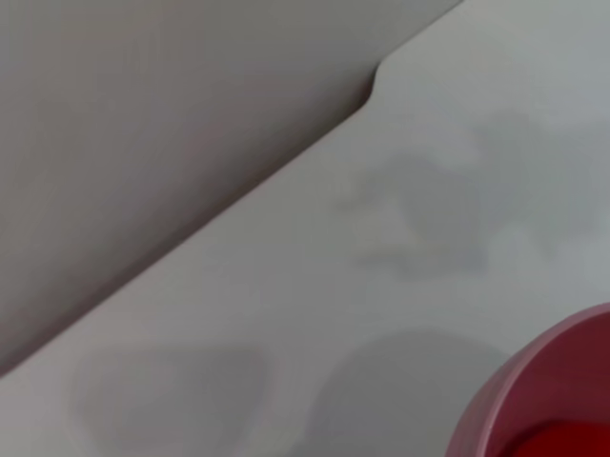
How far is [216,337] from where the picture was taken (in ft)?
1.077

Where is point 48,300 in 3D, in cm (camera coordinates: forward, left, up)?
(35.0, 15.0, -4.2)

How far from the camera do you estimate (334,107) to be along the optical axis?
458 millimetres

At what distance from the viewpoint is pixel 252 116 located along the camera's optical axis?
1.273 feet

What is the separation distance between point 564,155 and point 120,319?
31.7cm

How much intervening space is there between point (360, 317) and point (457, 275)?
0.220 feet

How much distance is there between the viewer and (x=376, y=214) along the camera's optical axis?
37.9 cm

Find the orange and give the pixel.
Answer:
[563, 446]

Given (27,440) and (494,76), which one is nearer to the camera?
(27,440)

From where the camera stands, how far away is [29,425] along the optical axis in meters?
0.300

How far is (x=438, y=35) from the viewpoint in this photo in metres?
0.480

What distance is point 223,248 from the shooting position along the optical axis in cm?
36.1

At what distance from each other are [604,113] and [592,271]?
0.145m

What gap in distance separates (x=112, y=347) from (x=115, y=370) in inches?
0.56

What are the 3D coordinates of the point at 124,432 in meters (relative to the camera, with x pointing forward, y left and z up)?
(0.299, 0.089, -0.103)

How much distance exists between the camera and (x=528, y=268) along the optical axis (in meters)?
0.359

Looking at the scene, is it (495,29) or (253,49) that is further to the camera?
(495,29)
